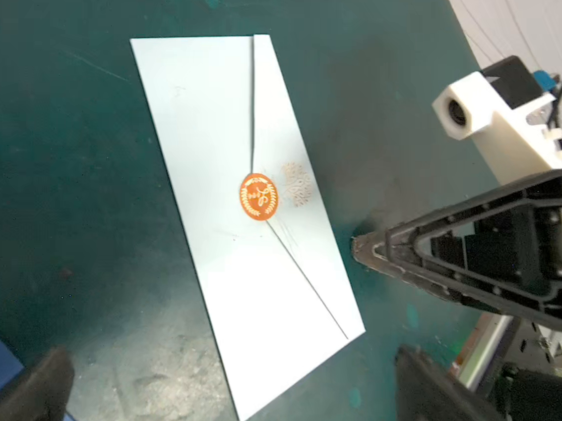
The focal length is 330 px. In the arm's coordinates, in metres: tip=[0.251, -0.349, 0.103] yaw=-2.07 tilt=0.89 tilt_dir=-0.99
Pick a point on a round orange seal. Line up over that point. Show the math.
Round orange seal: pixel (258, 189)
Where the gripper would land: (147, 330)
Offset right in the picture ≈ 0.069 m
Offset up in the picture ≈ 0.078 m
Picture right, in the arm's axes = (cos(yaw), sin(yaw)) = (cos(-2.07), sin(-2.07)) = (-0.479, -0.878)
Picture up, in the arm's axes = (-sin(yaw), cos(yaw)) = (0.878, -0.479)
Move = offset right · picture right + offset up · picture up = 0.069 · (-0.479, -0.878) + 0.078 · (0.878, -0.479) = (0.035, -0.098) m
Goal = tip + move = (0.251, -0.349) + (0.035, -0.098) = (0.286, -0.447) m
Distance to move = √(0.035² + (-0.098)²) = 0.104 m
Lined up already (within 0.02 m)? 0.104 ≥ 0.02, so no
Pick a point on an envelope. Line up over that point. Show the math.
Envelope: pixel (265, 253)
Where the gripper would land: (147, 330)
Offset right in the picture ≈ 0.073 m
Offset up in the picture ≈ 0.039 m
Picture right, in the arm's axes = (cos(yaw), sin(yaw)) = (cos(-2.07), sin(-2.07)) = (-0.479, -0.878)
Picture up, in the arm's axes = (-sin(yaw), cos(yaw)) = (0.878, -0.479)
Move = offset right · picture right + offset up · picture up = 0.073 · (-0.479, -0.878) + 0.039 · (0.878, -0.479) = (-0.001, -0.083) m
Goal = tip + move = (0.251, -0.349) + (-0.001, -0.083) = (0.250, -0.432) m
Distance to move = √((-0.001)² + (-0.083)²) = 0.083 m
Lined up already (within 0.02 m)? 0.083 ≥ 0.02, so no
